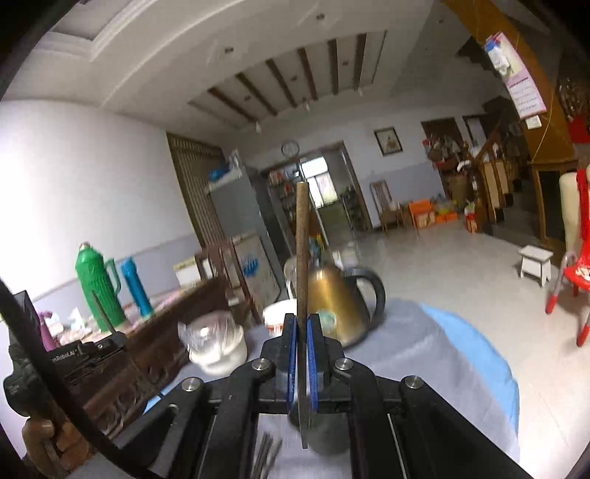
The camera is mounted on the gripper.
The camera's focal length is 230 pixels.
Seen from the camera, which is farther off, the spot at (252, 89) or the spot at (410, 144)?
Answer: The spot at (410, 144)
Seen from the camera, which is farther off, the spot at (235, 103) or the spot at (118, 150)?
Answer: The spot at (235, 103)
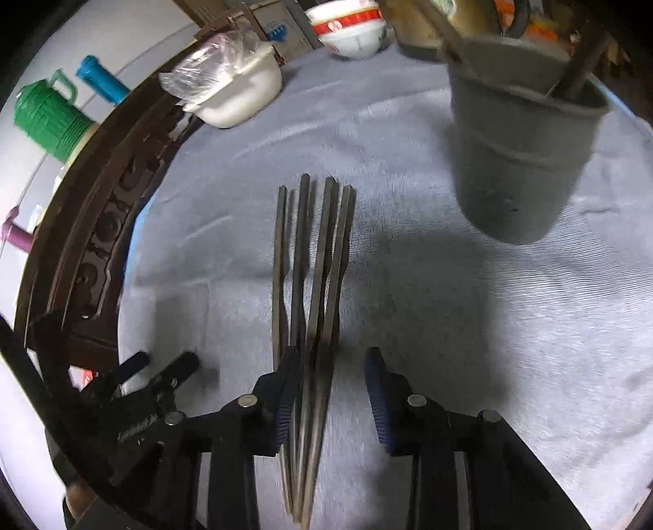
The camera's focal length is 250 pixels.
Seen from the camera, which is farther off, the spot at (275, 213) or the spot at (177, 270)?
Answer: The spot at (177, 270)
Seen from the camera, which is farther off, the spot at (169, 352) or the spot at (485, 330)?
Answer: The spot at (169, 352)
